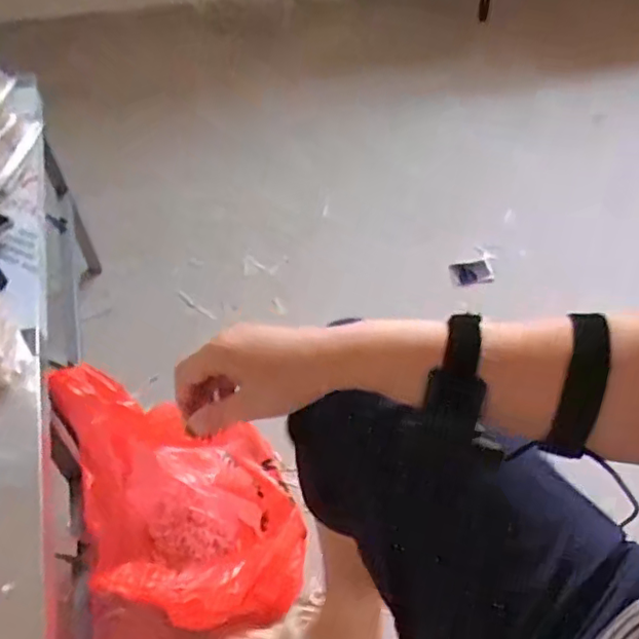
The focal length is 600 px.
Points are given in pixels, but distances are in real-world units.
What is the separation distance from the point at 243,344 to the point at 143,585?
469 mm

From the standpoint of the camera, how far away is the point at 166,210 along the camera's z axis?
1743 mm

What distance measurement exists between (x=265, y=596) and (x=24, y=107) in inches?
41.52

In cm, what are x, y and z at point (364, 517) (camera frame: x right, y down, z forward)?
(4.1, 17.9, 51.5)

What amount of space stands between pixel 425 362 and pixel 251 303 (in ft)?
4.129

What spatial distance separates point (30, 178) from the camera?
1057mm

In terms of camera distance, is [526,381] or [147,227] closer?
[526,381]

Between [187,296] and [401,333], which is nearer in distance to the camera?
[401,333]

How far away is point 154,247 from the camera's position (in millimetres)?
1759

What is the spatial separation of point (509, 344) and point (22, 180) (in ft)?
3.099

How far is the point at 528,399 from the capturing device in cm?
36.0

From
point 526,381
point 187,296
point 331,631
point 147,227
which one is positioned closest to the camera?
point 526,381

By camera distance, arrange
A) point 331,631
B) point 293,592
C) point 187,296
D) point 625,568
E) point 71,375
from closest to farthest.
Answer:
point 625,568 < point 331,631 < point 71,375 < point 293,592 < point 187,296

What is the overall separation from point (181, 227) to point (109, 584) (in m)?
1.187

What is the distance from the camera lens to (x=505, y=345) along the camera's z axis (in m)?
0.353

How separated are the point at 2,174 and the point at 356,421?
82.4 cm

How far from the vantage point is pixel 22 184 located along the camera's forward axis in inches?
41.27

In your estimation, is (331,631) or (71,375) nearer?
(331,631)

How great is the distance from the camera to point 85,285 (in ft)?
5.419

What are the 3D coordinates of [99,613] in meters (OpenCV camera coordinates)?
(-0.368, 0.495, 0.959)

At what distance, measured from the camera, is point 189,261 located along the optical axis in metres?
1.582

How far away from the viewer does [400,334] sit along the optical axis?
37.7 centimetres

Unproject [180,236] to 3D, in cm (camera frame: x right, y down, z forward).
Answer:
(-38.0, -21.5, 174.3)
